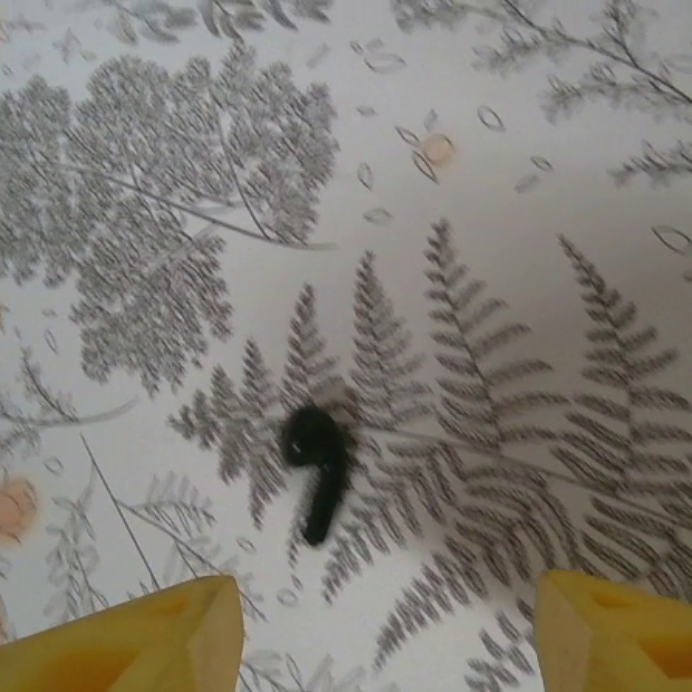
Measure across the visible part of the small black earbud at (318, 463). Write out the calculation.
Physical size: about 2.7 cm
Opposite edges: (305, 408), (332, 519)
Size in the image = sqrt((332 - 305)^2 + (519 - 408)^2) = 114 px
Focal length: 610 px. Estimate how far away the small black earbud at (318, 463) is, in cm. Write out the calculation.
Distance = focal length * physical size / size in the image = 610 * 2.7 / 114 = 14.4 cm
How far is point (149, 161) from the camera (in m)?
0.19
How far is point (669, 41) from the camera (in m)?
0.13
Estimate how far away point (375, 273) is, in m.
0.15
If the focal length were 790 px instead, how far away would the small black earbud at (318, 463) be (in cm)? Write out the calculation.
Distance = focal length * physical size / size in the image = 790 * 2.7 / 114 = 18.7 cm
